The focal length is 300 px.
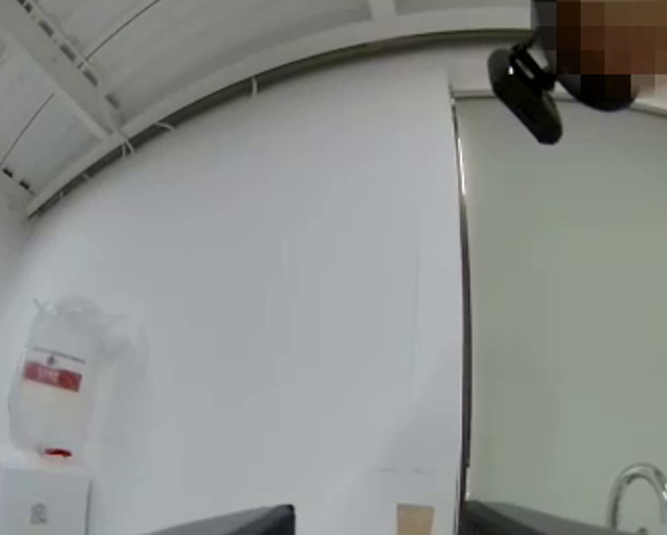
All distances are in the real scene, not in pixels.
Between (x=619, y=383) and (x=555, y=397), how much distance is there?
181mm

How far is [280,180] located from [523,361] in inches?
37.30

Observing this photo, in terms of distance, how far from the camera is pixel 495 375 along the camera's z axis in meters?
0.631

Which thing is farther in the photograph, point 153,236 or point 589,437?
point 153,236

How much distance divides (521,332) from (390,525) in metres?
0.559

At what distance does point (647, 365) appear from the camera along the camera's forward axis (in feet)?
1.630

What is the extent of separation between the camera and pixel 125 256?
1256 millimetres

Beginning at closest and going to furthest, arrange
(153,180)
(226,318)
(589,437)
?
1. (589,437)
2. (226,318)
3. (153,180)

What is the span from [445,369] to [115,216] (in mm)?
1816

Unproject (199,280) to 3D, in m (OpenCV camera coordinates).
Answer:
(-0.417, 0.027, 0.945)

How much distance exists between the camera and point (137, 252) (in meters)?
1.223

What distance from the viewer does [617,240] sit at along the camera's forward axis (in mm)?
716

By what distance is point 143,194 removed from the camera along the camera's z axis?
5.070 feet

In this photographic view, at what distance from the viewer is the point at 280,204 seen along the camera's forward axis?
3.306ft

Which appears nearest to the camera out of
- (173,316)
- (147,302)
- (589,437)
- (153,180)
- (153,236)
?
(589,437)

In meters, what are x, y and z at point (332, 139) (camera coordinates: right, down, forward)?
(-0.010, -0.466, 1.136)

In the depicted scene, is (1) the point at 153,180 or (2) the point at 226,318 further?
(1) the point at 153,180

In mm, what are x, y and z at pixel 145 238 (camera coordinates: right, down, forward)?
(-794, -158, 1257)

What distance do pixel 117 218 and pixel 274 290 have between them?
1.292m

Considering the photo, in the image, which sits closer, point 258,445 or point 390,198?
point 258,445

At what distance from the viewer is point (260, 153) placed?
4.151 ft

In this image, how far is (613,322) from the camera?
591mm

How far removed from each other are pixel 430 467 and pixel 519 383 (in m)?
0.333
